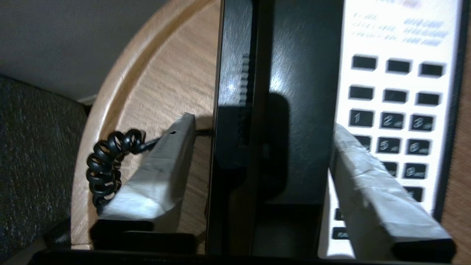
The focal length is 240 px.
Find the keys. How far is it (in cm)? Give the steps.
Location: (401, 121)
Edge pixels: (381, 120), (403, 122)
Span in the image = √((403 - 381)² + (122 - 120)²) = 22 px
Real span ≈ 1.4 cm
Depth = focal length × real span / span in the image = 240 × 1.4 / 22 = 15.3 cm
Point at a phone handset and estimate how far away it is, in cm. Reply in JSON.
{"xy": [272, 110], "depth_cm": 8.4}
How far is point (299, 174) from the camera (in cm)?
8.7
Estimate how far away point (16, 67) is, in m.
0.386
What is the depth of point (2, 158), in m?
0.312
